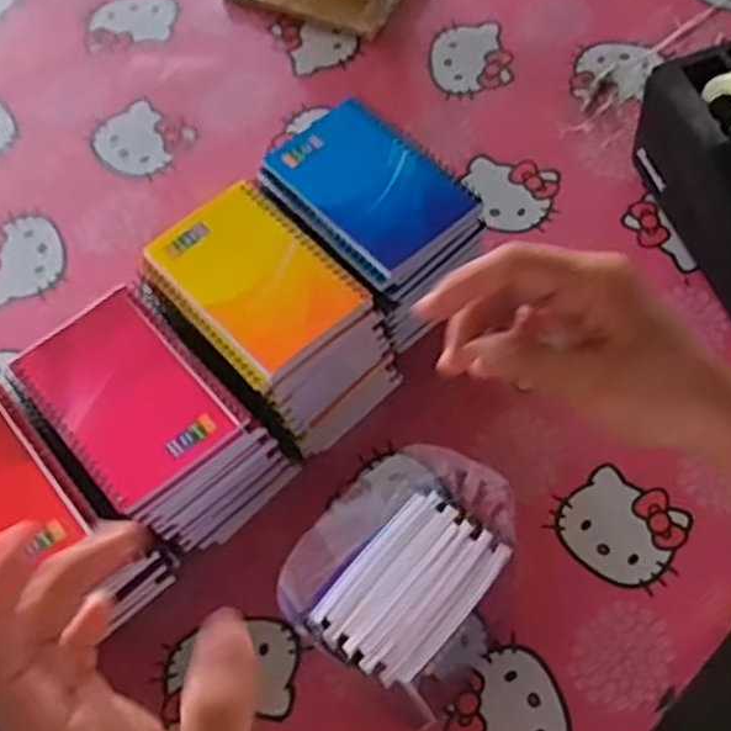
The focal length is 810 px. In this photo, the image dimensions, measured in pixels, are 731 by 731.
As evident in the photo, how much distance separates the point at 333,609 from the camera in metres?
0.382

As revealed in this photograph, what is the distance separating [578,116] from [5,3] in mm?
546

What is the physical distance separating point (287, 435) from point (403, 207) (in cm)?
16.8

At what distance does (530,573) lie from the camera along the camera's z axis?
0.500 m

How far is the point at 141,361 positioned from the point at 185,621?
16.9 centimetres

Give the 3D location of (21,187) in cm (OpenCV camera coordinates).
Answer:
(-27.1, -13.6, 74.4)

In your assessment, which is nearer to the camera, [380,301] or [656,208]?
[380,301]

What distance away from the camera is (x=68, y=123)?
77.3cm

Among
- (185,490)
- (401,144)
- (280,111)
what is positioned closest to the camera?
(185,490)

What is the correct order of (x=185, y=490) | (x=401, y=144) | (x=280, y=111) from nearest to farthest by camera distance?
1. (x=185, y=490)
2. (x=401, y=144)
3. (x=280, y=111)

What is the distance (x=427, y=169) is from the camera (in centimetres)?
55.9

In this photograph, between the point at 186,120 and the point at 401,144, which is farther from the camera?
the point at 186,120

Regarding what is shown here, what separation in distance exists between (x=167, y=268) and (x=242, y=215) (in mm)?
58

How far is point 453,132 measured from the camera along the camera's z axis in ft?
2.317

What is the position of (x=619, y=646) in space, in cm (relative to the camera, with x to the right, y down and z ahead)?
(15.9, 17.7, 46.6)

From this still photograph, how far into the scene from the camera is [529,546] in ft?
1.669

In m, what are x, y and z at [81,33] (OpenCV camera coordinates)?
(-0.243, -0.288, 0.831)

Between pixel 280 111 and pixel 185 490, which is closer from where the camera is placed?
pixel 185 490

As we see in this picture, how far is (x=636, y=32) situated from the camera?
73.0cm

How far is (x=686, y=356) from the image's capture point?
0.298m

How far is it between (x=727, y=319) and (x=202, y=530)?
1.305 feet

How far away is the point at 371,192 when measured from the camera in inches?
22.14

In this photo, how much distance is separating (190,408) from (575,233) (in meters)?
0.324
